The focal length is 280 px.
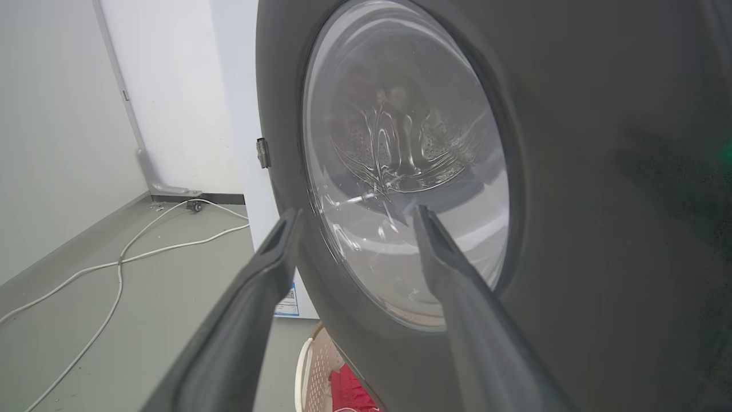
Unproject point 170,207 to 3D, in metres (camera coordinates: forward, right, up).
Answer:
(1.174, -0.824, -0.043)

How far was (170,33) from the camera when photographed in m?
0.900

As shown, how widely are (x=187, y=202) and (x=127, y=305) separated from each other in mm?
526

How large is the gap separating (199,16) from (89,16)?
35.5 cm

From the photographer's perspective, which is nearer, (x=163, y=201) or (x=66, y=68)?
(x=66, y=68)

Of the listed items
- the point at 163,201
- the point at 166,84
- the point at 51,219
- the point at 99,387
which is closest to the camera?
the point at 99,387

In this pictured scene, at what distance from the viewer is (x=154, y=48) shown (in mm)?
924

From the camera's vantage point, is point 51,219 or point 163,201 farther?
point 163,201

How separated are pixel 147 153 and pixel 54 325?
2.250ft

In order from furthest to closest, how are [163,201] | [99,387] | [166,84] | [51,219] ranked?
[163,201] > [166,84] > [51,219] > [99,387]

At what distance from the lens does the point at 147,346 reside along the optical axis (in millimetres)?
627

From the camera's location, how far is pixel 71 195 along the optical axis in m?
0.848

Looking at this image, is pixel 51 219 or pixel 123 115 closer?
pixel 51 219

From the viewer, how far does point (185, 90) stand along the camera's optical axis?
988 millimetres

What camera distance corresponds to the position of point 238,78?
41.3 centimetres

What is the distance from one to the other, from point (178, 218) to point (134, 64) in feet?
1.892

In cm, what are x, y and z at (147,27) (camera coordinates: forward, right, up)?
(89.3, -71.8, 56.2)

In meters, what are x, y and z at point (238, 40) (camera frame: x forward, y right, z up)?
(0.391, -0.179, 0.222)

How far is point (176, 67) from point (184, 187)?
483 millimetres

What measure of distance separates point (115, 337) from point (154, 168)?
729mm

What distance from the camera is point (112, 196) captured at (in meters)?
0.993

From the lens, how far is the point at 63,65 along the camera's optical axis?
2.565ft

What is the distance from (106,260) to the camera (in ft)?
2.881
